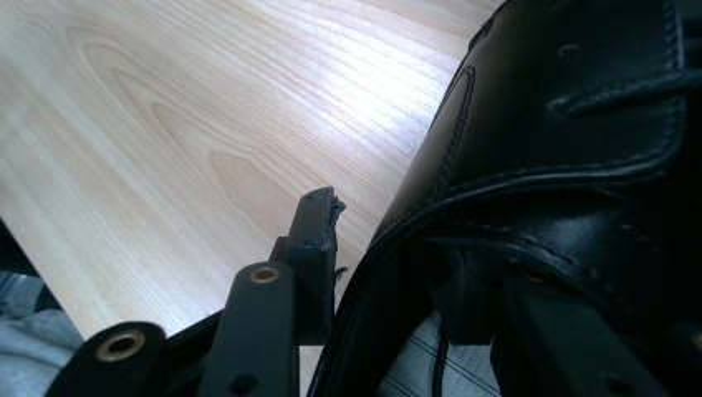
the black shoe at (x=563, y=166) observed depth (inches)	2.4
the surface at (x=492, y=288) z-depth (inches)	2.9
the surface at (x=611, y=154) camera distance (inches)	2.3
dist the surface at (x=611, y=154) to the black shoe at (x=563, y=166) (inches)	0.3
the surface at (x=656, y=75) depth value (inches)	2.4
the surface at (x=47, y=154)-the surface at (x=356, y=243) closer to camera	surface at (x=356, y=243)
the surface at (x=543, y=255) depth estimate (inches)	2.6
depth to the surface at (x=679, y=306) (inches)	2.5
